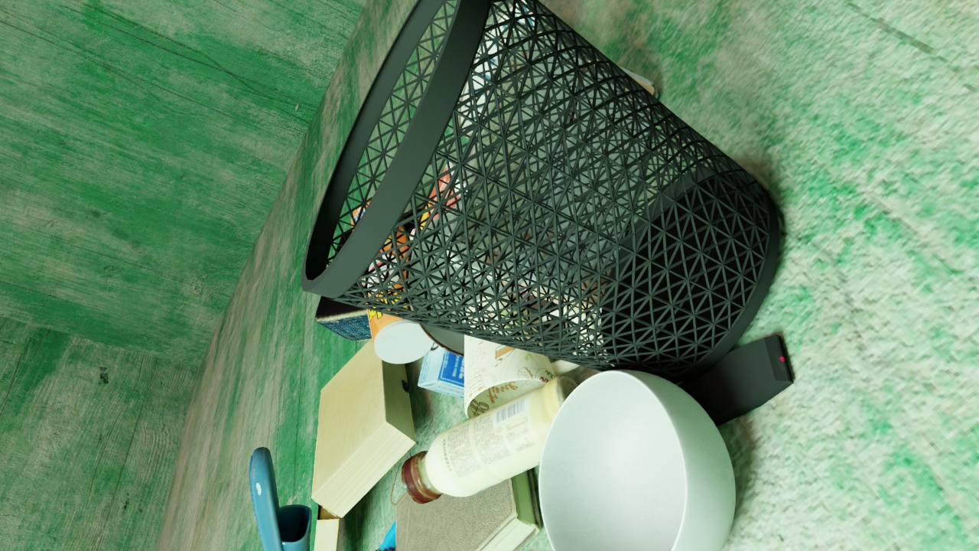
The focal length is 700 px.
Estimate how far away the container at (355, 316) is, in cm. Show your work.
Opposite edges: (407, 213), (367, 339)
Physical size parallel to the image plane ≈ 17.4 cm
Size in pixels = √((407 - 367)² + (339 - 213)²) = 132 px
Distance = focal length · physical size / size in pixels = 700 · 17.4 / 132 = 92.3 cm
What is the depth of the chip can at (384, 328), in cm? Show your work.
Opposite edges: (353, 210), (422, 357)
Physical size parallel to the image plane ≈ 18.3 cm
Size in pixels = √((422 - 353)² + (357 - 210)²) = 162 px
Distance = focal length · physical size / size in pixels = 700 · 18.3 / 162 = 79.1 cm
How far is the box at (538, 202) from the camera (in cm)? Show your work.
Opposite edges: (536, 16), (536, 308)
Physical size parallel to the image plane ≈ 24.5 cm
Size in pixels = 308 - 16 = 292 px
Distance = focal length · physical size / size in pixels = 700 · 24.5 / 292 = 58.7 cm
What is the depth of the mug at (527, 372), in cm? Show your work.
Opposite edges: (464, 367), (578, 367)
Physical size parallel to the image plane ≈ 9.8 cm
Size in pixels = 578 - 464 = 114 px
Distance = focal length · physical size / size in pixels = 700 · 9.8 / 114 = 60.2 cm
